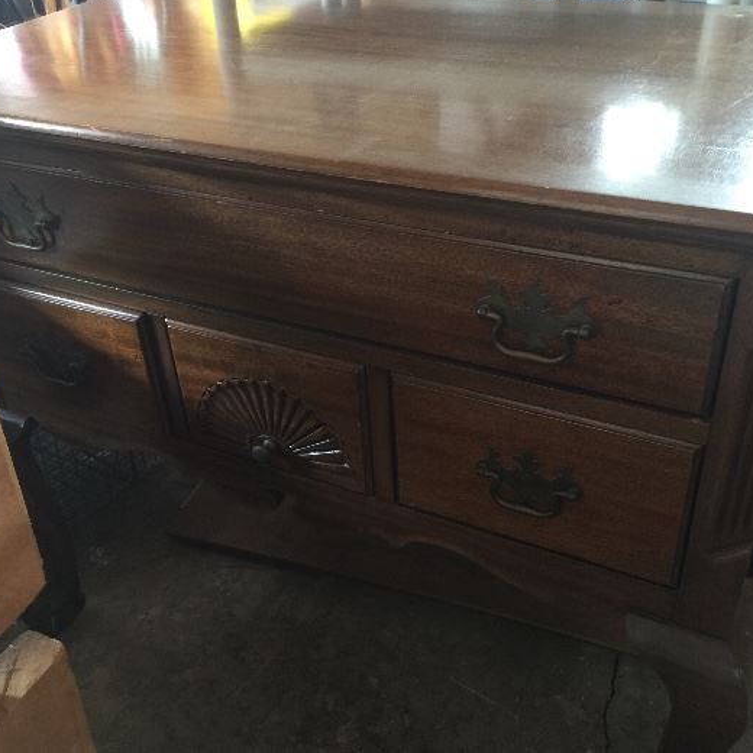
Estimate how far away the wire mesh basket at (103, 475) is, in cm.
148.9
